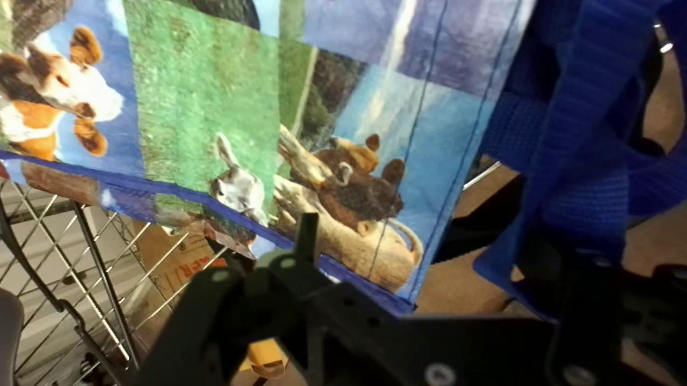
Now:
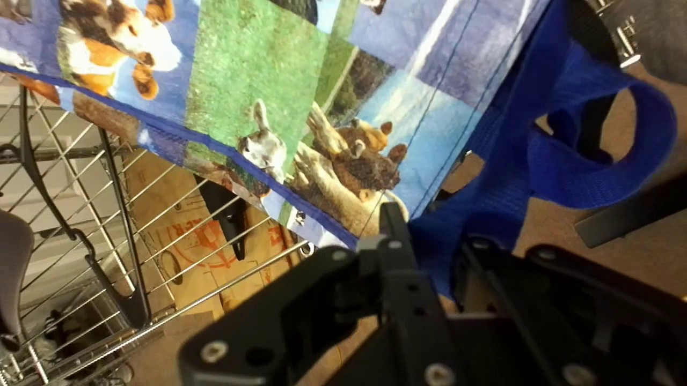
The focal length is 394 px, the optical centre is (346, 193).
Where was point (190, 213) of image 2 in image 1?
[195, 252]
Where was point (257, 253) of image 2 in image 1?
hidden
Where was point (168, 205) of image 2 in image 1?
[170, 246]
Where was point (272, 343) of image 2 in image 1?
on the gripper
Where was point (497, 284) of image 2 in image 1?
on the gripper
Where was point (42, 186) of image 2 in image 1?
[22, 257]
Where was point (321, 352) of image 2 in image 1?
on the gripper
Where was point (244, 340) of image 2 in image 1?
on the gripper
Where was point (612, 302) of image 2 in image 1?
on the gripper
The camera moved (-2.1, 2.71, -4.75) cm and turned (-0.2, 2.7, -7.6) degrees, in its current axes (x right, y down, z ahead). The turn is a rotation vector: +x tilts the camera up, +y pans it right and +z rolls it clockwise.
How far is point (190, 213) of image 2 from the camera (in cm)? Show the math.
Same point in image 1: (195, 252)
Lens distortion: small
With the camera's turn undone = (195, 252) rotated by (0.2, -2.7, 7.6) degrees = (167, 230)
Parallax in x = 167 - 190 = -23 px
Pixels from centre = 167 - 346 = -179 px
Depth = (focal length * move right - pixels from centre * move ahead) / parallax = (394 * (-2.1) - (-179) * (-4.75)) / (-23) = (-827.4 - 850.25) / (-23) = -1677.65 / (-23) = 72.9 cm
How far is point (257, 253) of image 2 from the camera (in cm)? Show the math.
Same point in image 1: hidden, so can't triangulate
Depth: about 69.7 cm
